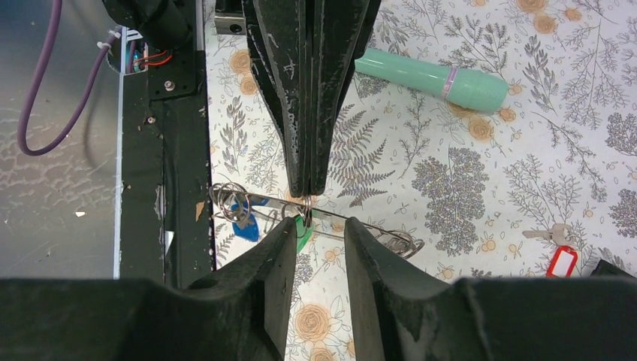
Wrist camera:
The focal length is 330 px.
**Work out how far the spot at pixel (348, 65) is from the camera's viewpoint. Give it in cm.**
roughly 12.2 cm

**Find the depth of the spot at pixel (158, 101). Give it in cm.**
roughly 45.5 cm

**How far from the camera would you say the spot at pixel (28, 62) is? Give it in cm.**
roughly 49.8 cm

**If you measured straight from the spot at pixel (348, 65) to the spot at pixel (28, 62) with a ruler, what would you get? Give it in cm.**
roughly 61.3 cm

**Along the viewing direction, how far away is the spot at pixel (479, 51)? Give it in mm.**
roughly 429 mm

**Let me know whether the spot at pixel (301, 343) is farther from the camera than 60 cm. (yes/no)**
no

